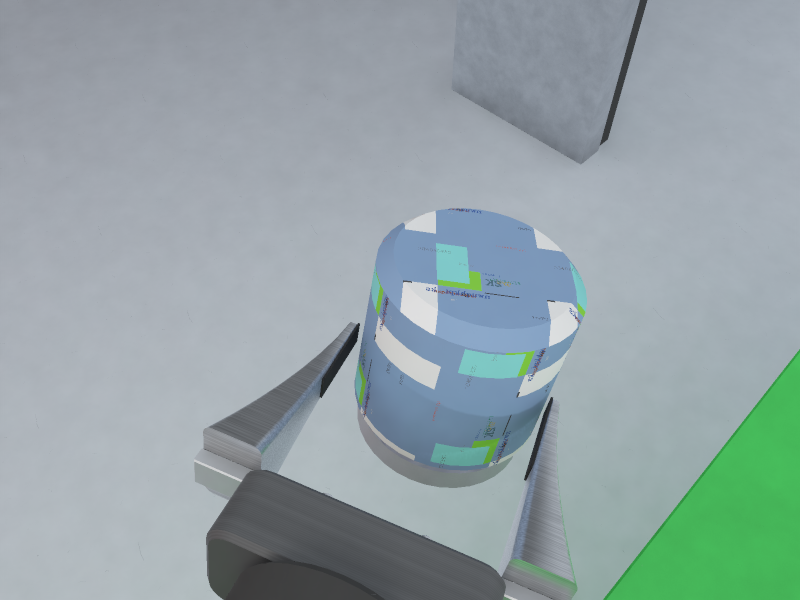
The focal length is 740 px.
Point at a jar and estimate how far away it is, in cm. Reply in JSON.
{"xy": [462, 343], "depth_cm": 26.0}
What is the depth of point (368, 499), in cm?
134.2
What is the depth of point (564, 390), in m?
1.484
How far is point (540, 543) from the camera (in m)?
0.236
